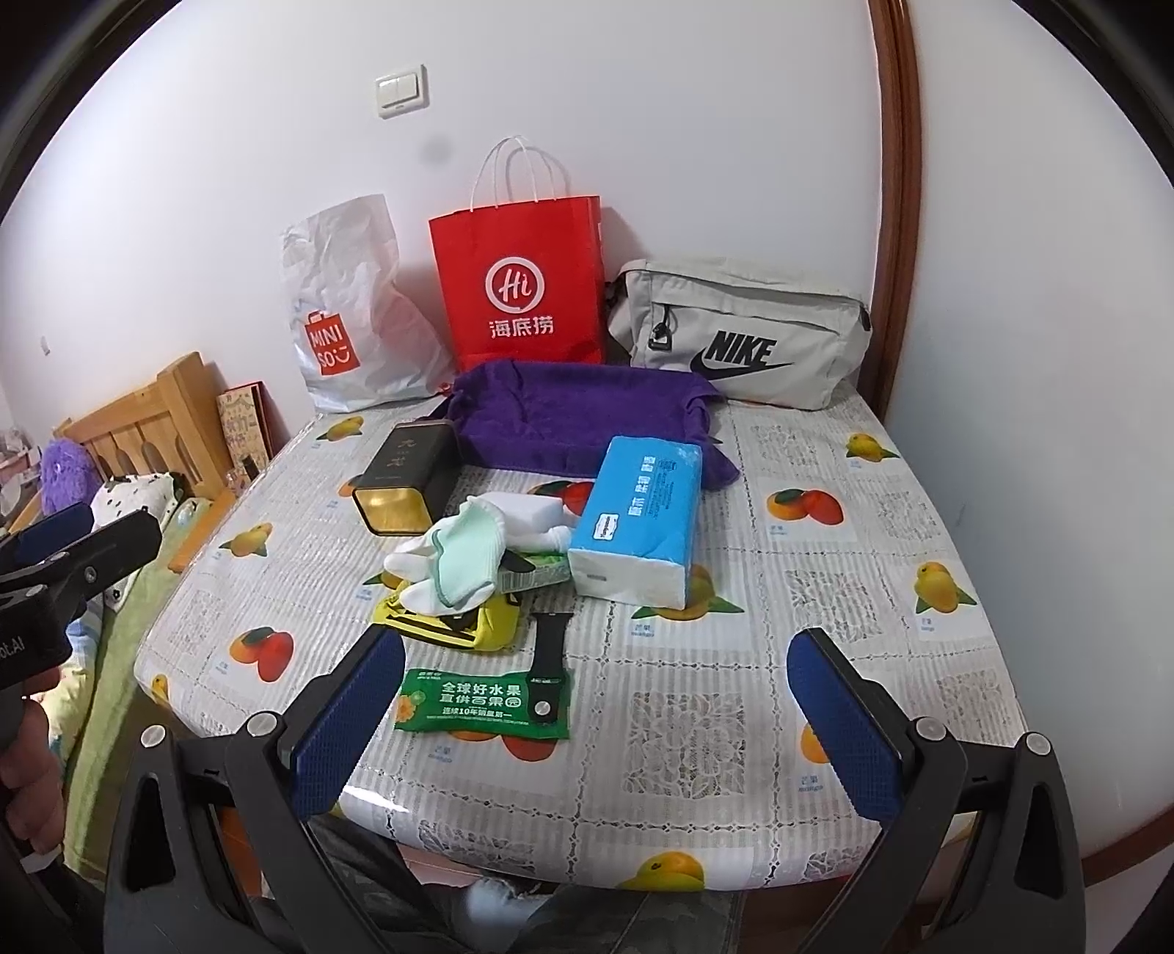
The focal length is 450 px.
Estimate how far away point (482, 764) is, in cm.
25.6
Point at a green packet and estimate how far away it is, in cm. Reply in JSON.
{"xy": [434, 700], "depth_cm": 28.5}
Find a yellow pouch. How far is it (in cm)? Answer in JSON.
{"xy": [486, 627], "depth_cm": 30.5}
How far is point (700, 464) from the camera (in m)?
0.406
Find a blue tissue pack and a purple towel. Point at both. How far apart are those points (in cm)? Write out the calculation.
Blue tissue pack: pixel (633, 534), depth ~ 33.4 cm
Purple towel: pixel (519, 415), depth ~ 57.7 cm
Difference across the image ~ 18.5 cm
Depth difference = 57.7 - 33.4 = 24.3 cm
Straight-line distance = sqrt(difference across the image**2 + depth difference**2) = sqrt(18.5**2 + 24.3**2) = 30.5 cm
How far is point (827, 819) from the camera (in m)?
0.202
